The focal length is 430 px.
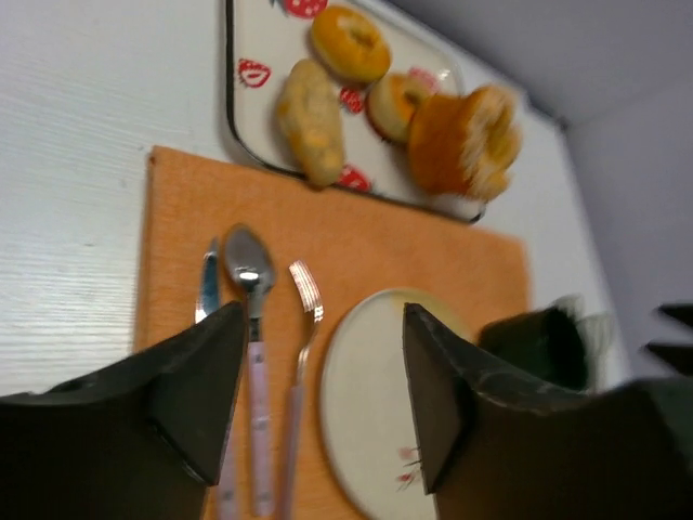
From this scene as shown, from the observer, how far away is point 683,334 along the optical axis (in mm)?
704

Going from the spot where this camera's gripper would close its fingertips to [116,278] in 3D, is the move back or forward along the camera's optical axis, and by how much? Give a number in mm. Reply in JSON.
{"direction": "forward", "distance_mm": 131}

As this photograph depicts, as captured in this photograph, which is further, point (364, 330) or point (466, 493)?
point (364, 330)

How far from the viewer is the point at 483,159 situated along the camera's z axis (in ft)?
1.431

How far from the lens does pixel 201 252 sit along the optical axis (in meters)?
0.313

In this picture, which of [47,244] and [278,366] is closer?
[47,244]

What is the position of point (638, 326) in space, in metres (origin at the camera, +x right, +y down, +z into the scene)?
(0.546, 0.114, 0.765)

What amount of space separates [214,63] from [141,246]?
0.620 ft

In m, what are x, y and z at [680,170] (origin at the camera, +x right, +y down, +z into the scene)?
(0.596, -0.163, 0.732)

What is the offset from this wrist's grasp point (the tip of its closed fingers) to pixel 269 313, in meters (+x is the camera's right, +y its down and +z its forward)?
(-0.049, 0.022, 0.184)

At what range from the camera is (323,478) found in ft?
1.049

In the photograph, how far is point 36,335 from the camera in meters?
0.246

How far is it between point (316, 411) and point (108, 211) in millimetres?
211

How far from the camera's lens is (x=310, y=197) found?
1.266 feet

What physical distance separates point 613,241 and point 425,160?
1.833ft

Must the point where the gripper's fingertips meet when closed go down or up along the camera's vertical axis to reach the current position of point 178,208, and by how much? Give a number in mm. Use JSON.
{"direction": "up", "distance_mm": 57}

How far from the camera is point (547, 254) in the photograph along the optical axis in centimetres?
65.5

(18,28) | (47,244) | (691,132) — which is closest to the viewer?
(47,244)

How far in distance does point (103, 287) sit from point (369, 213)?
0.804 ft

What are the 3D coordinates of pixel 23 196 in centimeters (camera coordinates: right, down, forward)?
(-19.6, -4.2, 26.2)

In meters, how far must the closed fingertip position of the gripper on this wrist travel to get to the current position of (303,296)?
0.206

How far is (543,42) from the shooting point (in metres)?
0.690

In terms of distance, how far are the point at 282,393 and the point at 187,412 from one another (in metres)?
0.238

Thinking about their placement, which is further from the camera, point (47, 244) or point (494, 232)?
point (494, 232)

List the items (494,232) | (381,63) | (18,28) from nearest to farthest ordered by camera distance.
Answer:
1. (18,28)
2. (381,63)
3. (494,232)

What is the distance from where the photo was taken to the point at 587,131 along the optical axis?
869 millimetres

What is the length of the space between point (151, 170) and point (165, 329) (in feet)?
0.395
